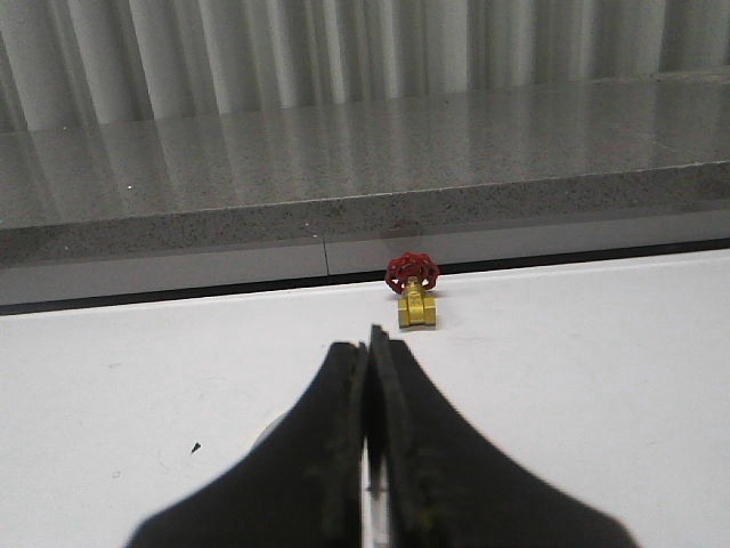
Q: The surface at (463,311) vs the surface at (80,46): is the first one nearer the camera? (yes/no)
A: Yes
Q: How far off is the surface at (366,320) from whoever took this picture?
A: 52.2 cm
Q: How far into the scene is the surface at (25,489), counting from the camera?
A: 36.8 cm
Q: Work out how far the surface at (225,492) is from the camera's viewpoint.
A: 6.6 cm
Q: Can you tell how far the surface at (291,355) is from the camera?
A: 48.1 cm
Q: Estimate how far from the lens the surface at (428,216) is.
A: 56.7 cm
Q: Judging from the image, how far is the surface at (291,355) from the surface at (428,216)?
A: 19.8 cm
